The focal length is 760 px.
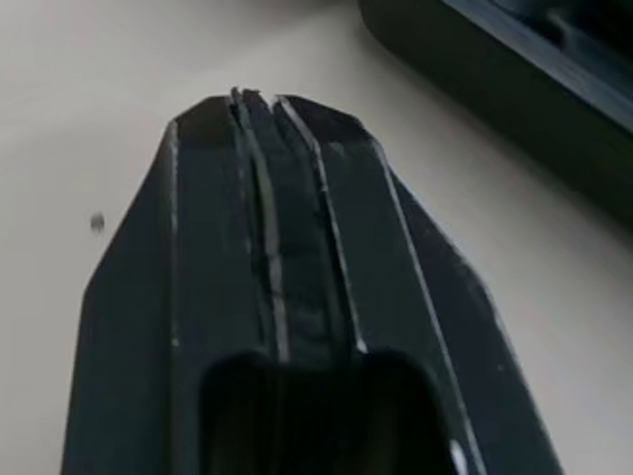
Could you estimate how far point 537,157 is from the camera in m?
0.128

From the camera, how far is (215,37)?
13.5cm

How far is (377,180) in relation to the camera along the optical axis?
7.1cm

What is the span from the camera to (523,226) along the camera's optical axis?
0.400 ft

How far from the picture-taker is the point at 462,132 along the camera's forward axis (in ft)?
0.423

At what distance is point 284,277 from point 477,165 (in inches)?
2.82

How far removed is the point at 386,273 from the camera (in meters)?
0.064

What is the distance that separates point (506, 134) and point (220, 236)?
0.079 m

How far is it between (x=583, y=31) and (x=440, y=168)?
0.033 m

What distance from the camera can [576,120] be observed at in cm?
11.7

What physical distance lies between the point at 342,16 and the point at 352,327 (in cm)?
9.2

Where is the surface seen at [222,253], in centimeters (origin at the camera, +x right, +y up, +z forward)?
(-0.8, -0.1, 6.2)

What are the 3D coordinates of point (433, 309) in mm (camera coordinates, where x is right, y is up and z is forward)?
(9, -6, 63)

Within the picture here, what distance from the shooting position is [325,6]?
139 millimetres

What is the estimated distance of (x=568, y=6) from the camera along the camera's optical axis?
0.416 ft

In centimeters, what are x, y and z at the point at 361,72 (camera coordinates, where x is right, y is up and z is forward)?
(0.8, 2.9, 13.3)
